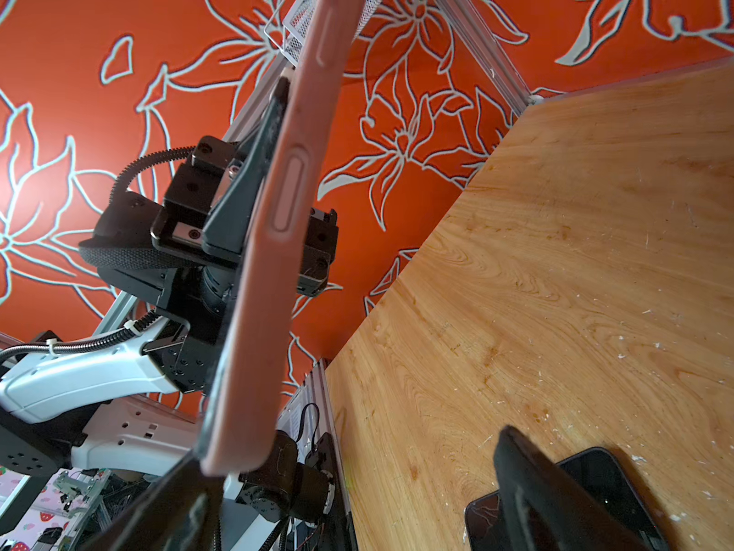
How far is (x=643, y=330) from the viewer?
0.289 m

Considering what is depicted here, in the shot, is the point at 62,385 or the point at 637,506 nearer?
the point at 637,506

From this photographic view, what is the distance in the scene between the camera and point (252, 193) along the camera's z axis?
0.473ft

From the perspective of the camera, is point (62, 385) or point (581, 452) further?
point (62, 385)

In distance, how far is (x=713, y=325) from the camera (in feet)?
0.836

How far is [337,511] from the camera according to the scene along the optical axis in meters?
0.453

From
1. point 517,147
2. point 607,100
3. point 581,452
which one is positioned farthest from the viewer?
point 517,147

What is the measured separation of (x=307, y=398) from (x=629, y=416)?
59.5cm

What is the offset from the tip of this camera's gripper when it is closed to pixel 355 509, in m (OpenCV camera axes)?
(-0.014, 0.255, 0.340)

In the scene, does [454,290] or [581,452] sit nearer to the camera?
[581,452]

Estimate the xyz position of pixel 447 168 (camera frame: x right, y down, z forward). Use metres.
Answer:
(0.185, -0.231, 0.709)

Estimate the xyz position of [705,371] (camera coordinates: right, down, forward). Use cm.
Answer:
(26.2, 6.9, 24.5)

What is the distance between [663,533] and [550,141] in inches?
20.19

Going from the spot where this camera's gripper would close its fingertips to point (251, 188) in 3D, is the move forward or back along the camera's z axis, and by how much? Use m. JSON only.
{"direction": "forward", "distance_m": 0.047}

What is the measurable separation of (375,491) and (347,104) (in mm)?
630

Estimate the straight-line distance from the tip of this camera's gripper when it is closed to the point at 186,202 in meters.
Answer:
0.152

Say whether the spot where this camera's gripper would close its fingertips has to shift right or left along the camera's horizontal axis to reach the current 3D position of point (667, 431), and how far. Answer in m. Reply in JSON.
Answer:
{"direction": "right", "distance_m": 0.233}

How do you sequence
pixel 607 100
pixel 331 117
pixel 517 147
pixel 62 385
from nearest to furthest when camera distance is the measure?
pixel 331 117, pixel 62 385, pixel 607 100, pixel 517 147

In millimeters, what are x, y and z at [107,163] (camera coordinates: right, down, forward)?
(-468, -189, 544)

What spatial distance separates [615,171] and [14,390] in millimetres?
707

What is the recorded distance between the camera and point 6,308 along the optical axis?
0.573 meters

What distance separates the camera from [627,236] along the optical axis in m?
0.345

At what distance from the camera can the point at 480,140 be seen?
707 mm

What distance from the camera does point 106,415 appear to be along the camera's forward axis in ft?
1.174

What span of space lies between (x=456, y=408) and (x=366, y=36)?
0.632 m

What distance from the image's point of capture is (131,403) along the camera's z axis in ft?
1.230

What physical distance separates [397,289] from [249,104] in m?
0.436
